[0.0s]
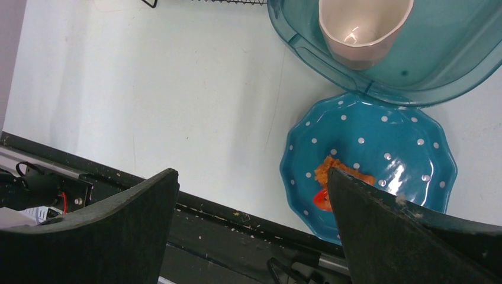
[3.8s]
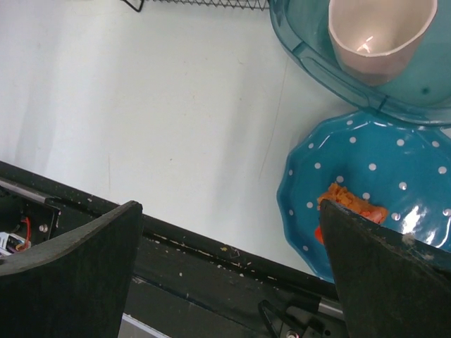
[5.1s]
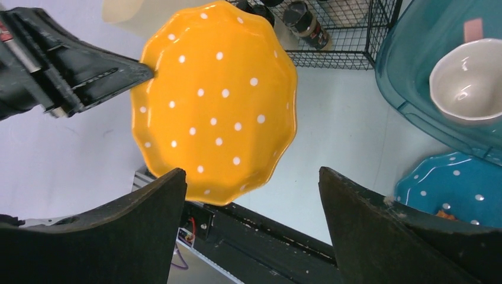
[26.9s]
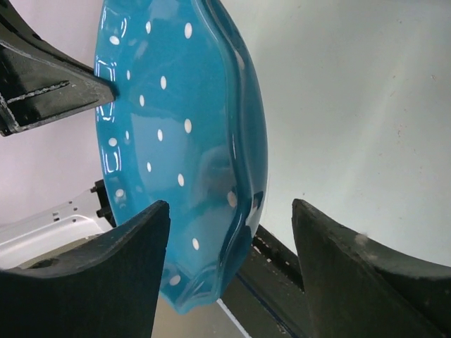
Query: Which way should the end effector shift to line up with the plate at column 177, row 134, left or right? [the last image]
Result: left
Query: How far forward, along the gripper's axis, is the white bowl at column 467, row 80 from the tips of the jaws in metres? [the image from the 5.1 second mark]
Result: 0.187
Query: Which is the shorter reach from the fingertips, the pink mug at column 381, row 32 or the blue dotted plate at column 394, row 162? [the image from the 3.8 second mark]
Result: blue dotted plate
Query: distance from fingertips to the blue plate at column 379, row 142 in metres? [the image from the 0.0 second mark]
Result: 0.231
